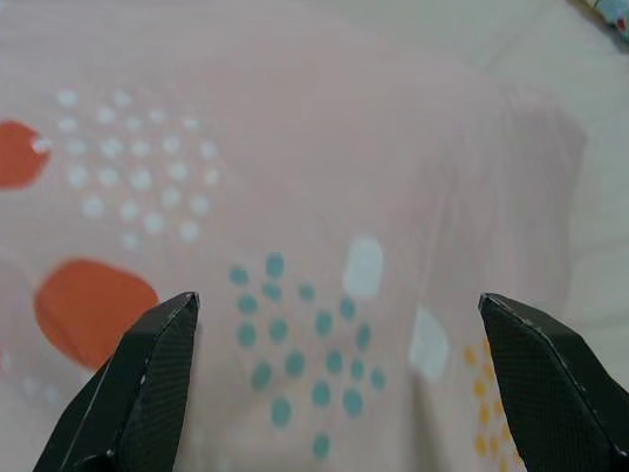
The distance from the camera to the spot at (443,144) comes out to 24.5 cm.
The segment joining the spot at (419,286) and the spot at (443,144) has a length of 9.1 cm.
The distance from the camera to the spot at (535,35) exceeds that to the spot at (253,399) by 42.2 cm.
